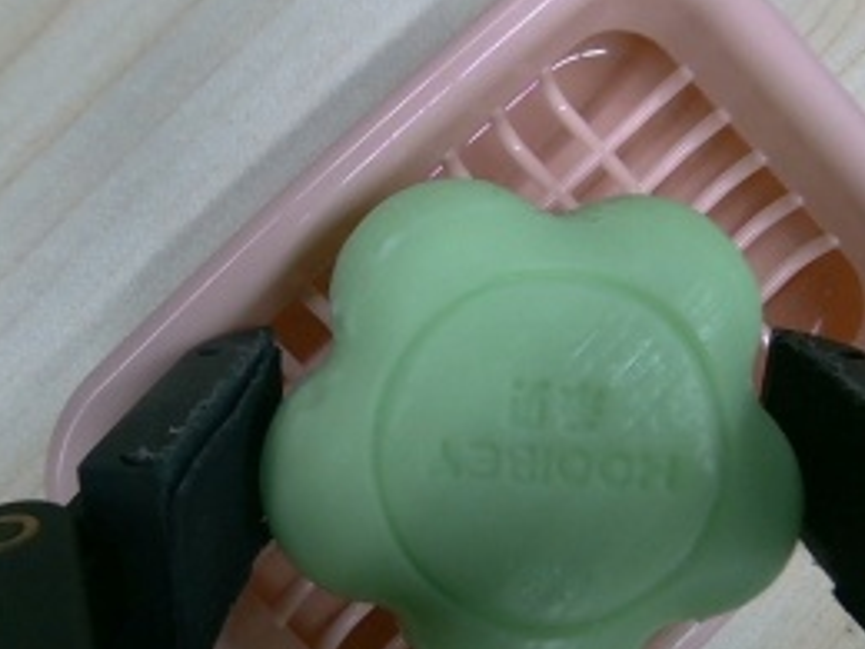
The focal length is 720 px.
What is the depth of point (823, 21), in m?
0.136
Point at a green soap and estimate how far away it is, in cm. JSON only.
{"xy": [530, 474], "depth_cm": 6.6}
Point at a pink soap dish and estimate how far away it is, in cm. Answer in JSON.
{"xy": [630, 81], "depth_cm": 12.3}
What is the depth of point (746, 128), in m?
0.112
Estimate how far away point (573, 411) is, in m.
0.066
